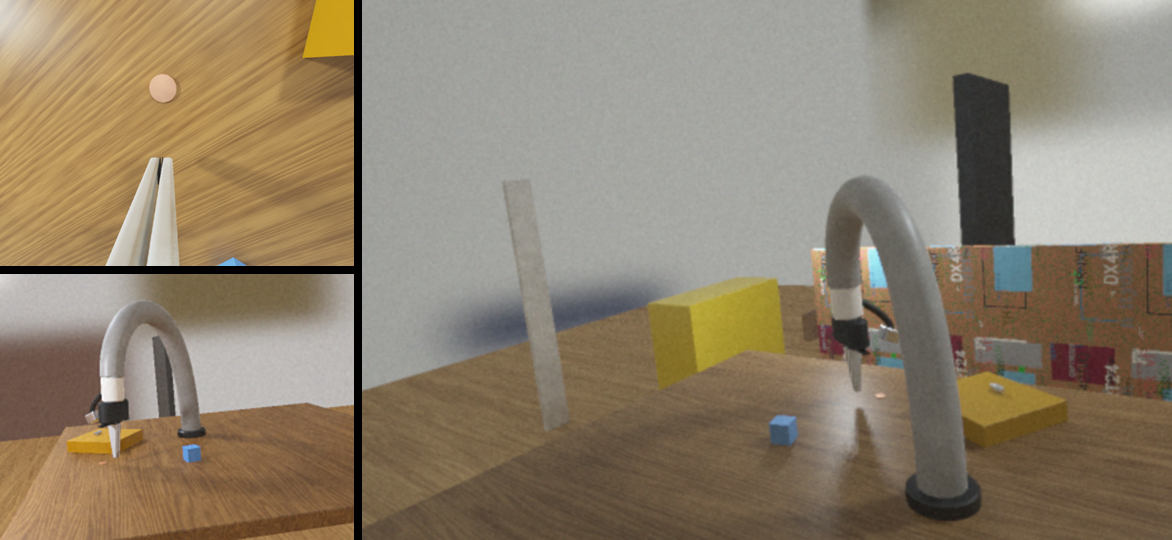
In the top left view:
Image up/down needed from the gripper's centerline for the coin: Up
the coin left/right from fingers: Right: 0.1 centimeters
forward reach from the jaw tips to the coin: 2.0 centimeters
